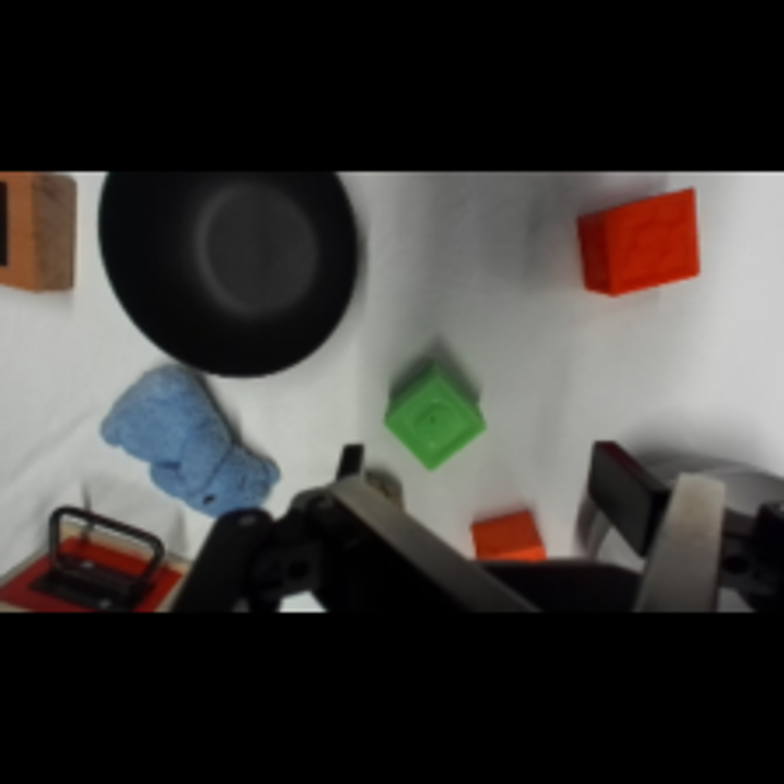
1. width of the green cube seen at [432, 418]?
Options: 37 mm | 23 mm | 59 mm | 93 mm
59 mm
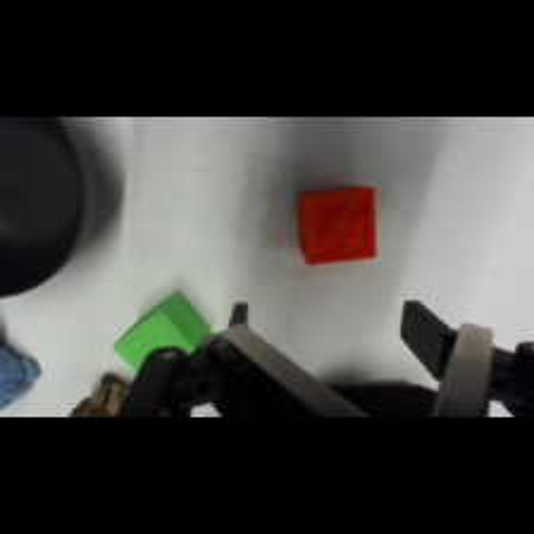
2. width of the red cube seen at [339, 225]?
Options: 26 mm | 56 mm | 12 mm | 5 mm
56 mm
